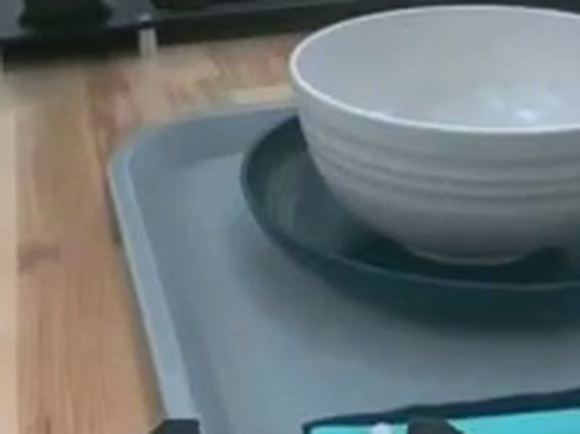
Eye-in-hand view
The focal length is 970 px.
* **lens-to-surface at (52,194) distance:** 479 millimetres
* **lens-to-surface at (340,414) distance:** 323 millimetres
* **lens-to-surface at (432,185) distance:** 348 millimetres
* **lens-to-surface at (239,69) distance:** 644 millimetres
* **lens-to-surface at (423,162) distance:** 342 millimetres
